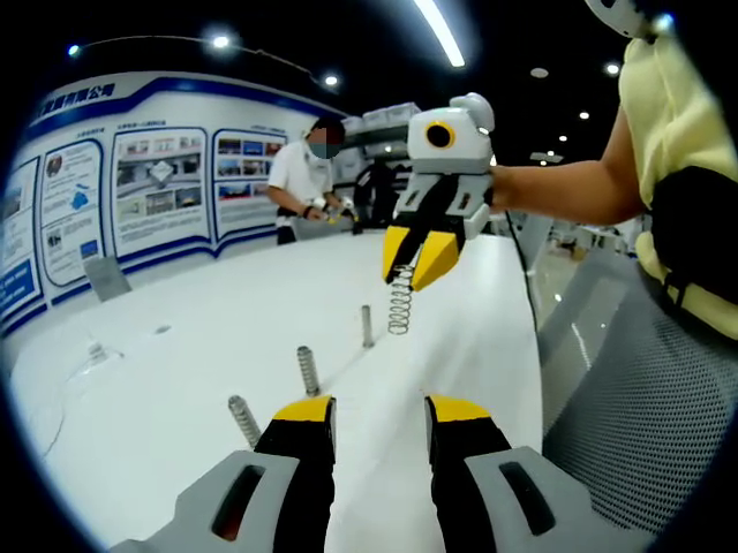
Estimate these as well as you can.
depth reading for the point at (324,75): 220.8 cm
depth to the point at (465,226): 18.0 cm
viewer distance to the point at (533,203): 24.2 cm
